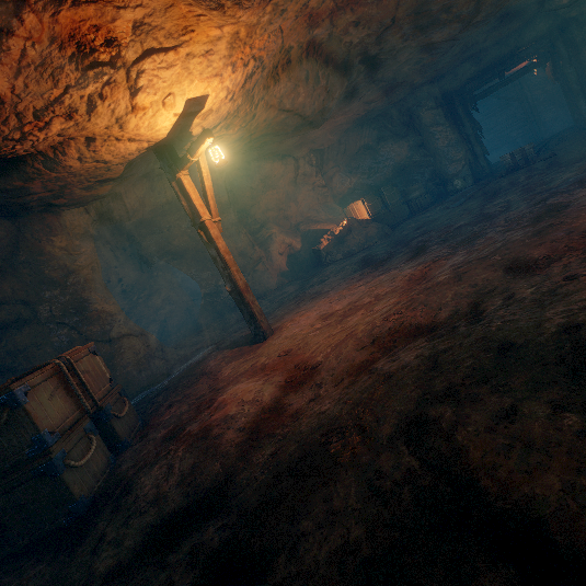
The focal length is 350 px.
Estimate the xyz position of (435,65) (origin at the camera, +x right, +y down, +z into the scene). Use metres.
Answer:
(5.13, -8.18, 11.88)

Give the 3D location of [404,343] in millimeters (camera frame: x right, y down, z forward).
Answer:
(1348, 595, 4179)

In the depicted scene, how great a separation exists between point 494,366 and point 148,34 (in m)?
5.52

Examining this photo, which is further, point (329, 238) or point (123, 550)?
point (329, 238)

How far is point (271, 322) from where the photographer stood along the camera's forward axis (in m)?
9.29

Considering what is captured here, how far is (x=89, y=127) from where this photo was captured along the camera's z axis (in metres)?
5.13

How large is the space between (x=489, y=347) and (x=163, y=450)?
3929 millimetres

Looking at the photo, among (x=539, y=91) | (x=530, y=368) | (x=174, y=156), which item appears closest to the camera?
(x=530, y=368)

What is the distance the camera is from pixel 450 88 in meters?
15.2

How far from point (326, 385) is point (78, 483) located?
3.22 metres

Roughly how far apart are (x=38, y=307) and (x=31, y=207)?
2734mm

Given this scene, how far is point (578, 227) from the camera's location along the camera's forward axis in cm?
466

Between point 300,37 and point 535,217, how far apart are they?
238 inches

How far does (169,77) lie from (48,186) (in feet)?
11.6

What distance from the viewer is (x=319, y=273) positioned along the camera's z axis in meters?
13.6

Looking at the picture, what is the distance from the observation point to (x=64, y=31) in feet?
12.7

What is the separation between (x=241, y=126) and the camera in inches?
341

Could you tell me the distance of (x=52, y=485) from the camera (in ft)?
14.2

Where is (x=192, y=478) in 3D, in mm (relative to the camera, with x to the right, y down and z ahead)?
(-1005, 1857, 3711)

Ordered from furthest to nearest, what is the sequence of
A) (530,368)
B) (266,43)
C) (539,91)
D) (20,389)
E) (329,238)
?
(539,91) > (329,238) > (266,43) > (20,389) > (530,368)

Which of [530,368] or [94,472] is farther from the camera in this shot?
[94,472]

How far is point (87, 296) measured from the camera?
9146 mm

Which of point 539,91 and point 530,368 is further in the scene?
point 539,91
